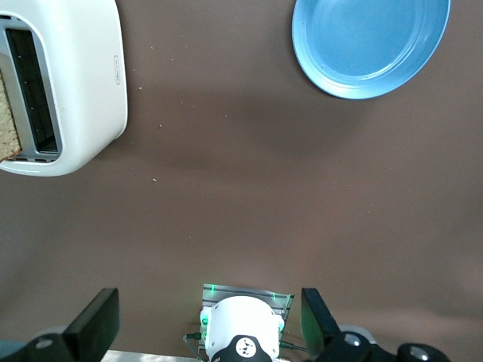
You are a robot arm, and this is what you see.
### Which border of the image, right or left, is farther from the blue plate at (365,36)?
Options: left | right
left

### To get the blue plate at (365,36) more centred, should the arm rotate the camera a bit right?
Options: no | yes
yes

